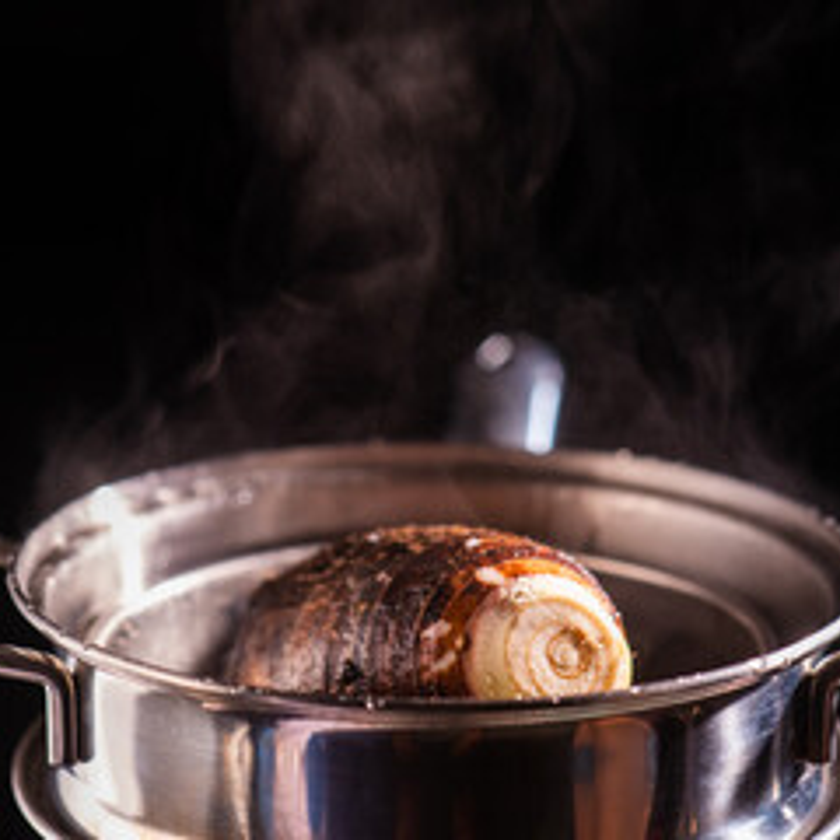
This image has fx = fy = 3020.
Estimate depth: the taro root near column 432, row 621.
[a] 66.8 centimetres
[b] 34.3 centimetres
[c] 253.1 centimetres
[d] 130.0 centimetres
a
